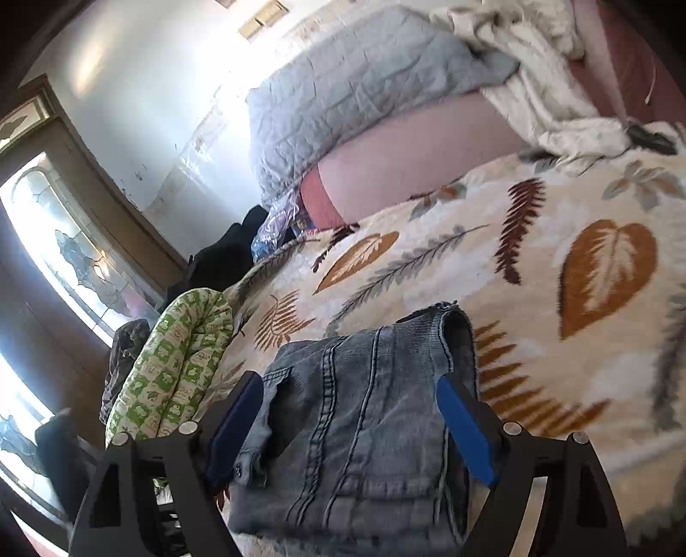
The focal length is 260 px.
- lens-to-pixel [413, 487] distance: 11.3 centimeters
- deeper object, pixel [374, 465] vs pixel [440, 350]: pixel [440, 350]
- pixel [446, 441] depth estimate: 13.2 centimeters
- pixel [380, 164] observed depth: 48.8 centimeters
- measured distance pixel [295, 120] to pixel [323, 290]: 38.6 centimeters
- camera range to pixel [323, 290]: 46.4 centimeters
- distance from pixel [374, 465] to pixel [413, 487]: 3.4 centimeters
